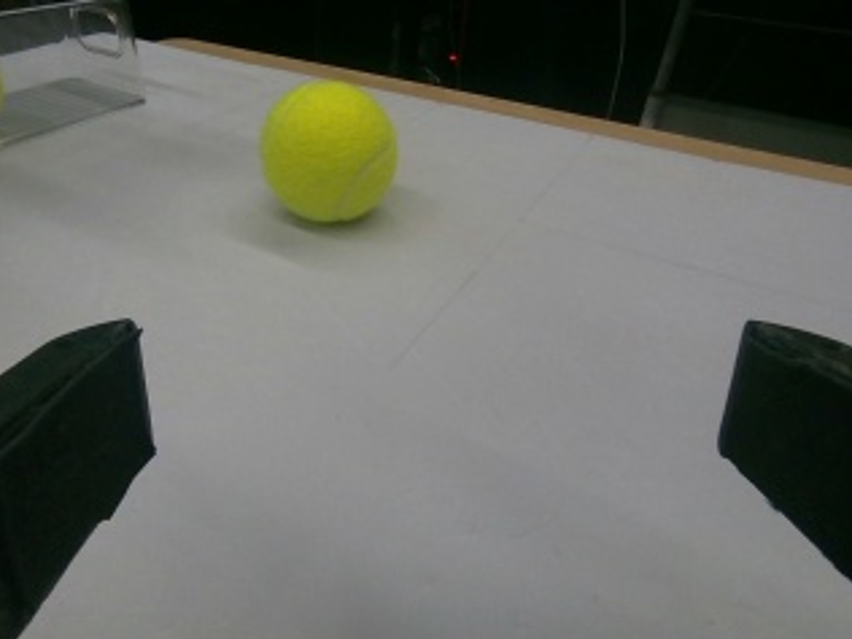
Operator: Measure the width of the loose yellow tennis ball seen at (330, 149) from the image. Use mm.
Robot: 63 millimeters
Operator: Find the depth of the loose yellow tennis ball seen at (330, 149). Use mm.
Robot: 254 millimeters
